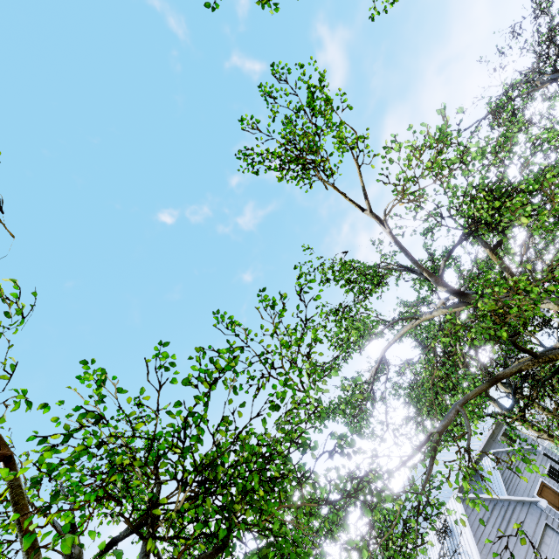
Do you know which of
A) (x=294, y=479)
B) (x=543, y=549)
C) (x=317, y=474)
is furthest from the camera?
(x=543, y=549)

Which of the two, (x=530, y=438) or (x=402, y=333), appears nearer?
(x=402, y=333)

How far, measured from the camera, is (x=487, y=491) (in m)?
4.83

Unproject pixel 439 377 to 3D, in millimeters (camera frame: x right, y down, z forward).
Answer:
(6272, 3845, 10938)

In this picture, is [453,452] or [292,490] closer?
[292,490]

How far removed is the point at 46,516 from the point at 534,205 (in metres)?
10.7

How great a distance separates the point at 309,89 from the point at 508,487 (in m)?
29.5

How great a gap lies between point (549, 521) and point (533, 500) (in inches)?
38.1

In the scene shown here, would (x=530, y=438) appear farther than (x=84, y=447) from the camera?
Yes

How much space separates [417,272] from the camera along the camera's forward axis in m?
10.5

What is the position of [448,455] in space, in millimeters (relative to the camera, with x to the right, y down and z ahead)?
(16525, 17208, 27328)

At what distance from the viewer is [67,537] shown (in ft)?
9.05

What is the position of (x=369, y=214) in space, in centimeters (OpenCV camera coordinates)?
(300, -216, 928)

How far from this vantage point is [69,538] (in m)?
2.76

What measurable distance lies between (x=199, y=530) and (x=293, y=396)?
246cm

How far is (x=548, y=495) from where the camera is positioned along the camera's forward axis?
20438 mm

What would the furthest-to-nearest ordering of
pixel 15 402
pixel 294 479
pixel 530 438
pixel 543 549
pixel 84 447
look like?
pixel 530 438
pixel 543 549
pixel 294 479
pixel 84 447
pixel 15 402

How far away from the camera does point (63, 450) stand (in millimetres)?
5195

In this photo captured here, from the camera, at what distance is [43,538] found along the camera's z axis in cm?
303

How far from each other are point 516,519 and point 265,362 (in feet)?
64.7

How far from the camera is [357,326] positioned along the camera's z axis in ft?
25.9

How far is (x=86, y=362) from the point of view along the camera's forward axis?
4340 mm

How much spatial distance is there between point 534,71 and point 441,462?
46.8 metres
